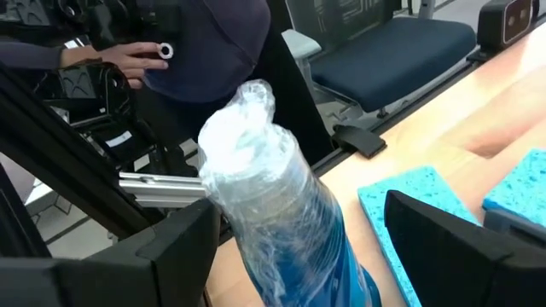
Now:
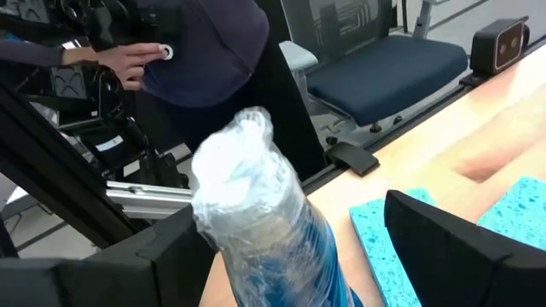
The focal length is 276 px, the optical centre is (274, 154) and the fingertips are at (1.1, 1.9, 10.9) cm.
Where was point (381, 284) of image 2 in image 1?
[391, 260]
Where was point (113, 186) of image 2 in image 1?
[125, 177]
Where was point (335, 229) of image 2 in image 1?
[344, 209]
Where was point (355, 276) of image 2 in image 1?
[365, 254]
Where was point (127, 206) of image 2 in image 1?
[140, 196]
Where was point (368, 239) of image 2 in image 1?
[378, 218]
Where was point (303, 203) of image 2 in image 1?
[308, 174]
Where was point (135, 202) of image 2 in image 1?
[147, 191]
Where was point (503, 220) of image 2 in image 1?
[513, 193]
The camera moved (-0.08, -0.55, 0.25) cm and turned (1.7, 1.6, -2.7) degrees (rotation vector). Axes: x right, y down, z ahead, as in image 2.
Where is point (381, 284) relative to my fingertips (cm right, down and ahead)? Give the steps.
Match in image 1: (391, 260)
Lens distortion: small, but the point shifts too little to triangulate reliably
Depth: about 16.8 cm
Right of the camera = (x - centre x) * depth / focal length = (381 - 274) * 16.8 / 276 = 6.5 cm
Down from the camera = (y - centre y) * depth / focal length = (284 - 154) * 16.8 / 276 = 7.9 cm
Offset = (right, down, depth) - fingertips = (6.5, 7.9, 16.8) - (1.1, 1.9, 10.9) = (5.4, 6.0, 5.9) cm
Would the fingertips close on that exact spot? no
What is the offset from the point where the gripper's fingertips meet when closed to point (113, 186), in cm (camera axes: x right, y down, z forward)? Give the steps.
Match in image 1: (125, 177)
Lens distortion: small
With the camera's turn undone = (125, 177) rotated by (-1.7, -1.6, 2.7) degrees = (113, 178)
Shift in y = 178 - 186 = -8 px, too small to triangulate
Depth: about 19.5 cm
Right of the camera = (x - centre x) * depth / focal length = (113 - 274) * 19.5 / 276 = -11.4 cm
Down from the camera = (y - centre y) * depth / focal length = (186 - 154) * 19.5 / 276 = 2.3 cm
Offset = (right, down, depth) - fingertips = (-11.4, 2.3, 19.5) - (1.1, 1.9, 10.9) = (-12.5, 0.4, 8.6) cm
Would the fingertips close on that exact spot? no
